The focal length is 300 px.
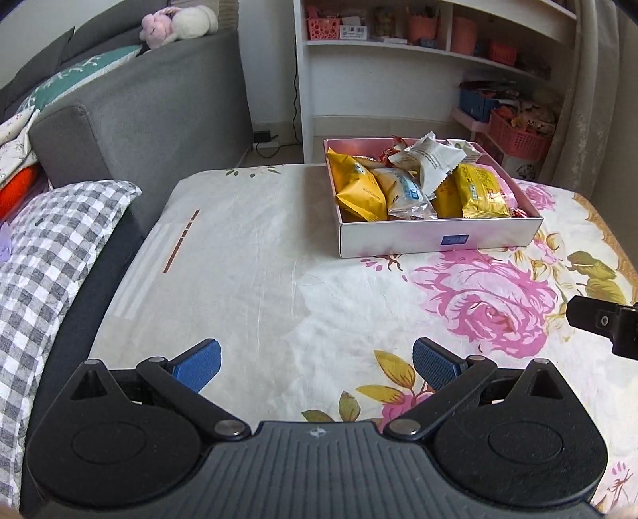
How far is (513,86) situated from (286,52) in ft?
2.907

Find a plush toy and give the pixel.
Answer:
(179, 24)

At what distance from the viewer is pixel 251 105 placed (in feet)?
3.430

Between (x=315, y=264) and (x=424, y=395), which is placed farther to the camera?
(x=315, y=264)

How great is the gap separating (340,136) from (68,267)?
1.179m

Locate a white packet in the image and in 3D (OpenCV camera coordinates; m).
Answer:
[431, 159], at (0.131, -0.127, 0.303)

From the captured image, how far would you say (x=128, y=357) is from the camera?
23.8 cm

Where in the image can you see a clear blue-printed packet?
[406,191]

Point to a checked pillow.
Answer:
(52, 255)

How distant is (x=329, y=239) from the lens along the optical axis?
328 mm

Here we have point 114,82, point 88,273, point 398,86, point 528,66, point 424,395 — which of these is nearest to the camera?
point 424,395

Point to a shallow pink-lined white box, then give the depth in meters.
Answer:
(438, 239), 0.290 meters

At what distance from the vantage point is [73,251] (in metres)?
0.270

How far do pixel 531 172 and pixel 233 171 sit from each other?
1037 mm

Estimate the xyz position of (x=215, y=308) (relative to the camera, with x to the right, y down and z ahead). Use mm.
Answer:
(-97, 35, 274)

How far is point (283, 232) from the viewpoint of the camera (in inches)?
13.32

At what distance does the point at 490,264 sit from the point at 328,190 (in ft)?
0.745

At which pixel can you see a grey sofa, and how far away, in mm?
(139, 111), 400 mm

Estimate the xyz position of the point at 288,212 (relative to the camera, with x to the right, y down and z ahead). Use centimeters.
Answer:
(-3.4, -7.2, 35.9)

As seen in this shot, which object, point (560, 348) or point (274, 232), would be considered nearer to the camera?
point (560, 348)

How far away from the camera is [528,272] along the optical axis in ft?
0.922

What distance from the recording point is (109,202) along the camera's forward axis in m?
0.328

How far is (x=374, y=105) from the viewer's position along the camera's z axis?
1.097 m
